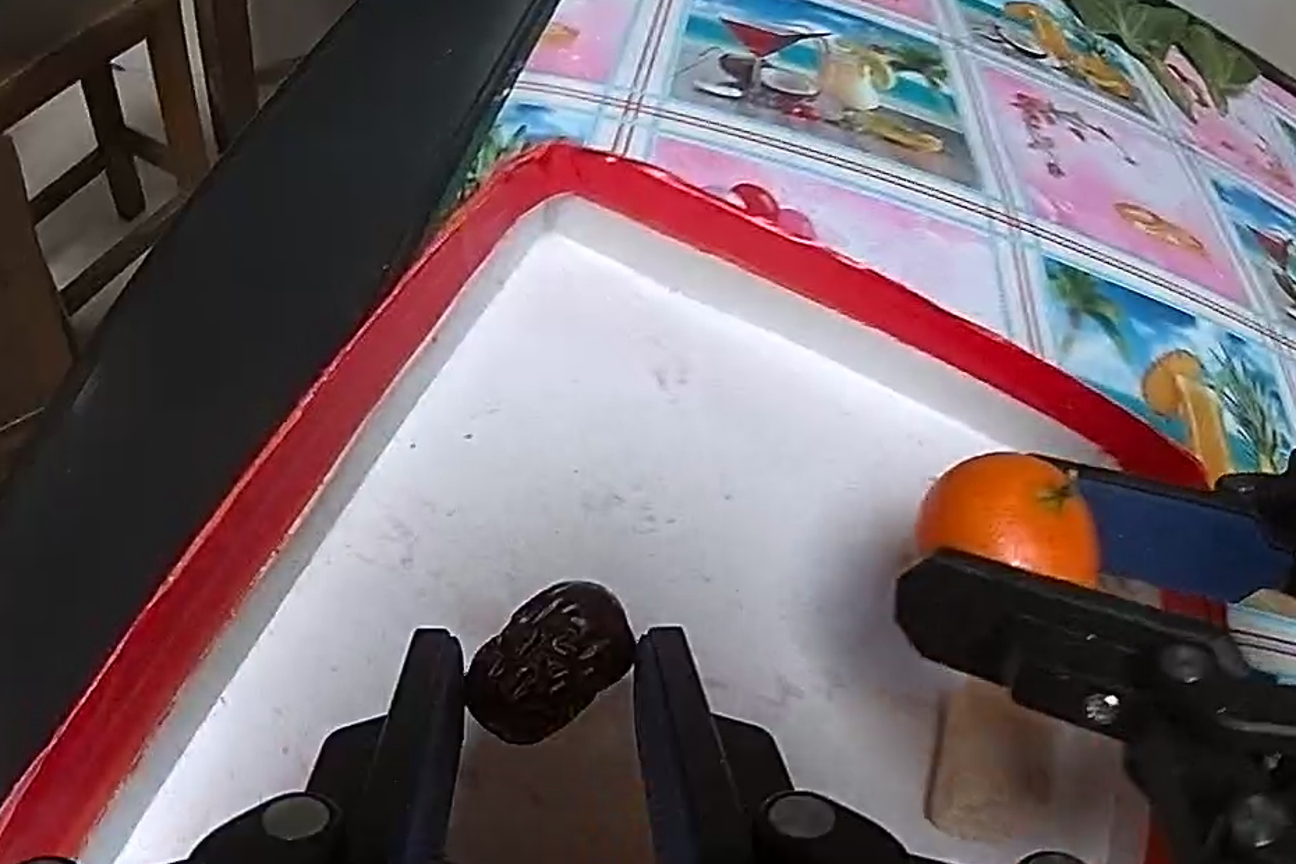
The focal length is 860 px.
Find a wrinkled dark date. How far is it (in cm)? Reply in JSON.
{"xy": [569, 641], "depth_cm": 11.8}
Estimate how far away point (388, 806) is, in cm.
8.3
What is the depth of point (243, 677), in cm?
15.1
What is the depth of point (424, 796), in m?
0.09
